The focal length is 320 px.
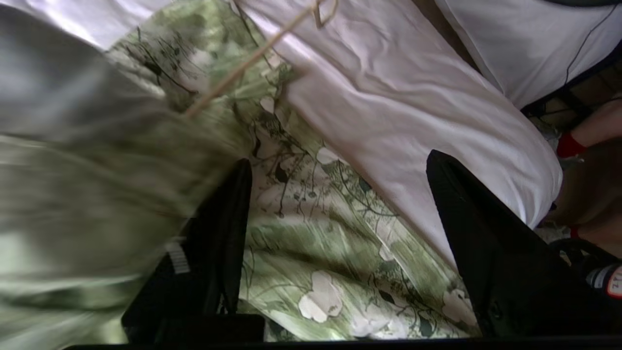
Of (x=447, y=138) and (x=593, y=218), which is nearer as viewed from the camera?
(x=447, y=138)

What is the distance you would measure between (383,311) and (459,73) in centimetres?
36.2

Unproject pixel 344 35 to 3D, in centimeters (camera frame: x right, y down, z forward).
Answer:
(4.8, -19.1, 42.2)

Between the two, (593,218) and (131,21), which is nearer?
(131,21)

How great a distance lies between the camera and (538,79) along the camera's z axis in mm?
890

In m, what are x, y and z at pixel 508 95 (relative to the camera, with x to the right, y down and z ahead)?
(0.606, -0.253, 0.946)

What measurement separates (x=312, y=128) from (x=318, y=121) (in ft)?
0.05

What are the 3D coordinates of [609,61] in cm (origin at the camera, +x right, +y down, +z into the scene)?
(84.1, -32.5, 87.1)

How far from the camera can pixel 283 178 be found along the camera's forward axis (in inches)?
13.09

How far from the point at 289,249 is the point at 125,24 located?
0.976 feet

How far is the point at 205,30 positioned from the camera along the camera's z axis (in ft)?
1.15

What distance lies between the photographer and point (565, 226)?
3.393 ft

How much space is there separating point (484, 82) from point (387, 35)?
6.88 inches

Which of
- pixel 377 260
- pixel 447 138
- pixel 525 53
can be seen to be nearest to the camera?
pixel 377 260

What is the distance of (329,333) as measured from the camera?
0.28 meters

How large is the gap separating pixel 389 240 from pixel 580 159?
1133 millimetres

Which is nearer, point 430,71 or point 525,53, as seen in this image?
point 430,71

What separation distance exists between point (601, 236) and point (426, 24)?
2.782 ft

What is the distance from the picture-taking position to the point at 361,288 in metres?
0.29

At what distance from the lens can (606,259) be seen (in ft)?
1.21

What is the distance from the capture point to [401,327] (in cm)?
28.5

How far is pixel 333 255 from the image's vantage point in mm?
318

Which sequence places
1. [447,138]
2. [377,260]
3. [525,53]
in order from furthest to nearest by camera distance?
[525,53]
[447,138]
[377,260]
